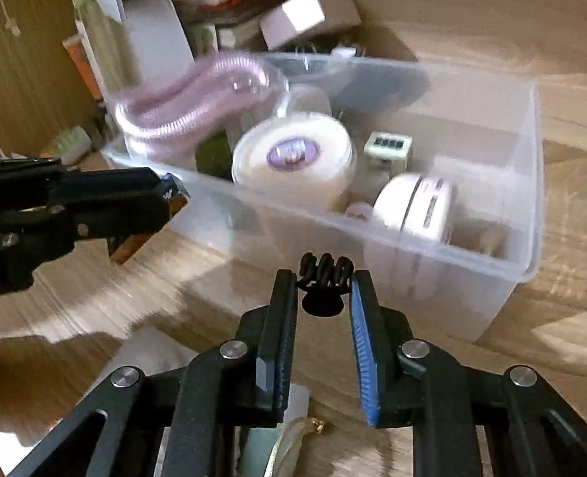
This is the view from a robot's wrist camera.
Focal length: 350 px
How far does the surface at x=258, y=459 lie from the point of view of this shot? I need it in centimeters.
I'd say 13.6 centimeters.
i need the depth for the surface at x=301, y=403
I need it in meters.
Depth: 0.162 meters.
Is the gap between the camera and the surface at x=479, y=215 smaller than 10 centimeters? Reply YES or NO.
NO
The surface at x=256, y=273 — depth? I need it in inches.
Looks like 8.7 inches.
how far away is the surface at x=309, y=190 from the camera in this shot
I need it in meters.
Somewhere near 0.169 meters.
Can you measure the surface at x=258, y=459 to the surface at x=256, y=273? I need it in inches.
~4.6 inches
